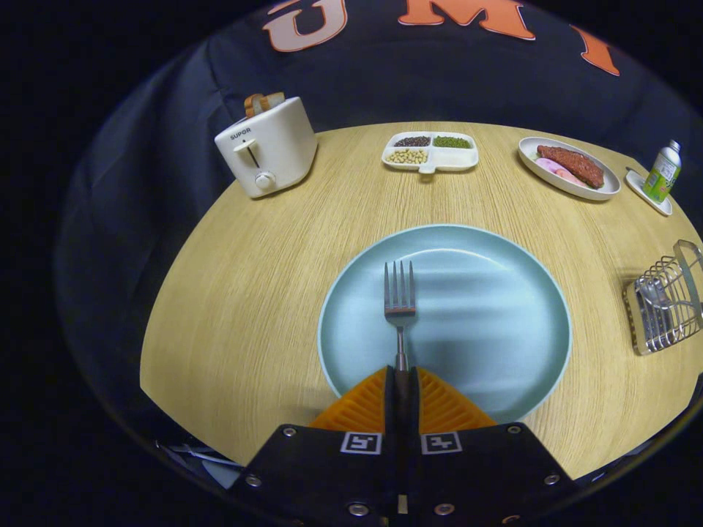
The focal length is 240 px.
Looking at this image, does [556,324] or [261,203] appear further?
[261,203]

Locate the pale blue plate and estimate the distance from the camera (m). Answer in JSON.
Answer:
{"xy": [506, 329], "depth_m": 0.161}

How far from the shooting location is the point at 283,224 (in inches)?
13.22

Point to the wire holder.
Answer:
[672, 301]

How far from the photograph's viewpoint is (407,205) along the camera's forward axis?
29.3 cm

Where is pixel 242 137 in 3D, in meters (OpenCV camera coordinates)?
(-0.174, -0.209, 0.282)

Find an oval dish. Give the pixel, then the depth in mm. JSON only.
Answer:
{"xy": [570, 168], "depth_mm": 238}

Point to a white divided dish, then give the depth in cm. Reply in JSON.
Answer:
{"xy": [430, 151], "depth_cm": 33.5}

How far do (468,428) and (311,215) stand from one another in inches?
12.66

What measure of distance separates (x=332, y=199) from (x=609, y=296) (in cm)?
38.8

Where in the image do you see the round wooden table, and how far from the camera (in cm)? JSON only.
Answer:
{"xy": [250, 293], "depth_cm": 27.1}

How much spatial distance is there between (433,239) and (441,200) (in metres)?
0.094

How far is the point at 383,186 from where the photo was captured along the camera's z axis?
331 millimetres

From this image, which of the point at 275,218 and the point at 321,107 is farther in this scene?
the point at 321,107

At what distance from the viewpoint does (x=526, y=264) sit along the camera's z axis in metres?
0.175

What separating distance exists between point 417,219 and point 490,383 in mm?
217

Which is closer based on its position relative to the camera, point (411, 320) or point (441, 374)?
point (441, 374)

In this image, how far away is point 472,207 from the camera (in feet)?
0.863

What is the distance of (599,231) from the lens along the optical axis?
0.598 feet

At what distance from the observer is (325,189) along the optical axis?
0.365 m

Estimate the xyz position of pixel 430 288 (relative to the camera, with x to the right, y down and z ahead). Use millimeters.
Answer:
(70, 26, 205)

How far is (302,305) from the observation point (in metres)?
0.241

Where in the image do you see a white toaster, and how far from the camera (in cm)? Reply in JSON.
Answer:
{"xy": [267, 146], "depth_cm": 30.5}
